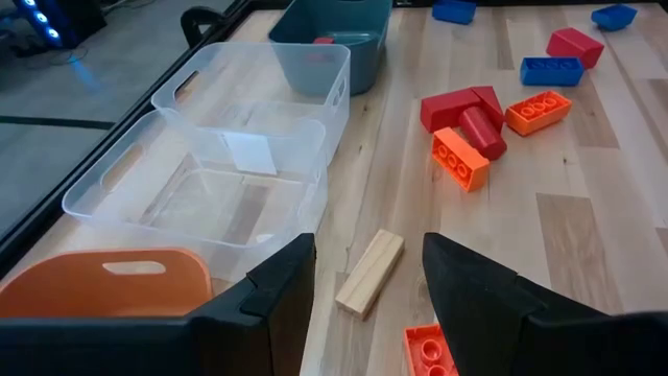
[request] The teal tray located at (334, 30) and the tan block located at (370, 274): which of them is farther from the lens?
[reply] teal tray
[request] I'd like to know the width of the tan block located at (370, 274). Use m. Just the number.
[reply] 0.027
